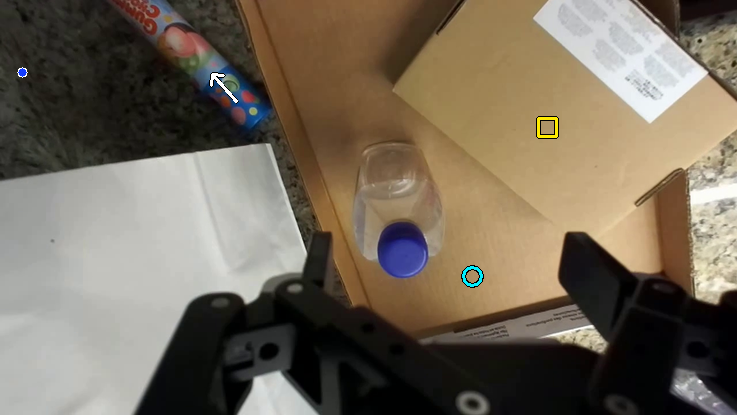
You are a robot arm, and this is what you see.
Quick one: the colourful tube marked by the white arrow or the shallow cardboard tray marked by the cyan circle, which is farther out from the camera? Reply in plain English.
Of the shallow cardboard tray marked by the cyan circle and the colourful tube marked by the white arrow, the one sitting further away is the shallow cardboard tray.
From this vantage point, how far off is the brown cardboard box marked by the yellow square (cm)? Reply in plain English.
The range from the camera to the brown cardboard box marked by the yellow square is 35.4cm.
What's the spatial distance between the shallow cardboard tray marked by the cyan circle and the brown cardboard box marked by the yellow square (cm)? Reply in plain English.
The distance separating the shallow cardboard tray marked by the cyan circle and the brown cardboard box marked by the yellow square is roughly 18.0cm.
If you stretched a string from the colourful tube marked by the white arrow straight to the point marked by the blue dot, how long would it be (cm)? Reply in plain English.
The estimated distance from the point marked by the blue dot to the colourful tube marked by the white arrow is 12.8cm.
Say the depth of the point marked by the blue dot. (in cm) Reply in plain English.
The point marked by the blue dot is at a depth of 29.9cm.
